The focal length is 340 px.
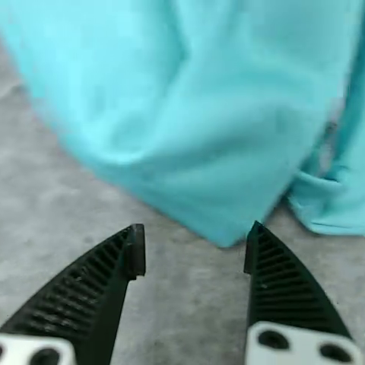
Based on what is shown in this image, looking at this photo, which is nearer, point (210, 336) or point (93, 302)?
point (93, 302)

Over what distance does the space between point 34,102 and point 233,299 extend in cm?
13.0

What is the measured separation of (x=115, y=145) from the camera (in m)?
0.12

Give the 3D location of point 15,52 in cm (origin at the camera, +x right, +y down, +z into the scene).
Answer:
(-7.0, -5.5, 14.1)

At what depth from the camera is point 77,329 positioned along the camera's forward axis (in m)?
0.08

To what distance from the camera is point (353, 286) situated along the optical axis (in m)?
0.19

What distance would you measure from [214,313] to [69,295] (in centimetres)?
9.8

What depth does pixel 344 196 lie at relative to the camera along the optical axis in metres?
0.17

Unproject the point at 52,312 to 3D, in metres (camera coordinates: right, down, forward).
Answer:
(-0.032, 0.032, 0.085)

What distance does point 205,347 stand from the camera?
169 millimetres

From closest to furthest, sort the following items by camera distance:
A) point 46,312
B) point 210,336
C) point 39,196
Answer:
1. point 46,312
2. point 39,196
3. point 210,336

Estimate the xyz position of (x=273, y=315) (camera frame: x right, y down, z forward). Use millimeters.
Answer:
(21, 32, 85)

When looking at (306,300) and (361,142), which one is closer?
(306,300)

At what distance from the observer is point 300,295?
91 millimetres

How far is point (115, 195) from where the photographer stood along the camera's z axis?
0.506 feet

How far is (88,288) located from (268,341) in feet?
0.15

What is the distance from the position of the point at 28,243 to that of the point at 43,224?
0.40 inches

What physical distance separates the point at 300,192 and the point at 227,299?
63mm

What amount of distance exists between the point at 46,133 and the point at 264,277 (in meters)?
0.11

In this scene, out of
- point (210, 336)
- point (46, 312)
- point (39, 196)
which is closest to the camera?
point (46, 312)

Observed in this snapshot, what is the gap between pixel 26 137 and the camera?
0.475 ft

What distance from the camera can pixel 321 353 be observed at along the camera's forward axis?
0.242 ft
